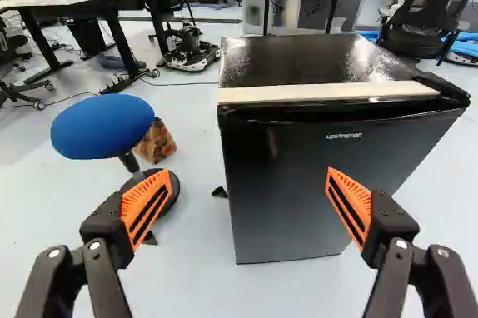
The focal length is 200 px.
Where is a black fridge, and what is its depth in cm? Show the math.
Location: (321, 164)
Opposite edges: (221, 152), (441, 136)
Size in pixels = sqrt((441 - 221)^2 + (152 - 136)^2) = 221 px
Real size: about 44.9 cm
Distance = focal length * real size / size in pixels = 200 * 44.9 / 221 = 40.6 cm
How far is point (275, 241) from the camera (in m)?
0.689
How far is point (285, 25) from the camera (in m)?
3.127
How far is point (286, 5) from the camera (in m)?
2.945
